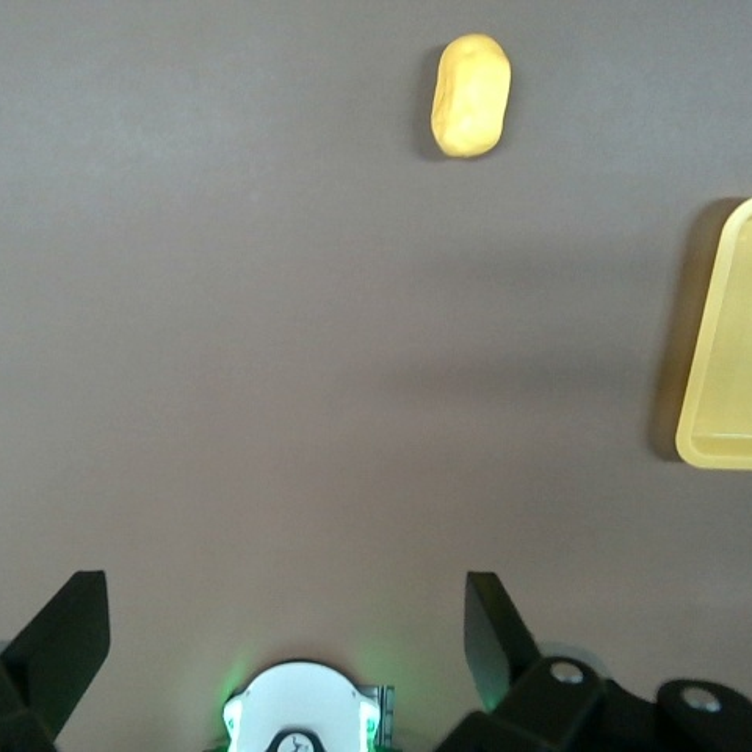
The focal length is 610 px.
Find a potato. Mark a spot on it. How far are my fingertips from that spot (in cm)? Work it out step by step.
Where the fingertips would meet: at (287, 612), depth ~ 16.4 cm
Potato: at (472, 79), depth ~ 48.2 cm
Ahead = object depth - fingertip depth = 48.2 - 16.4 = 31.8 cm
Right of the fingertips ~ 12.7 cm
Down from the fingertips ~ -30.5 cm
Total distance = sqrt(ahead**2 + right**2 + down**2) = sqrt(31.8**2 + 12.7**2 + (-30.5)**2) = 45.9 cm
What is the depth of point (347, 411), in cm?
61.9
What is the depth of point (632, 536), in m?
0.654
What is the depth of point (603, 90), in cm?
52.3
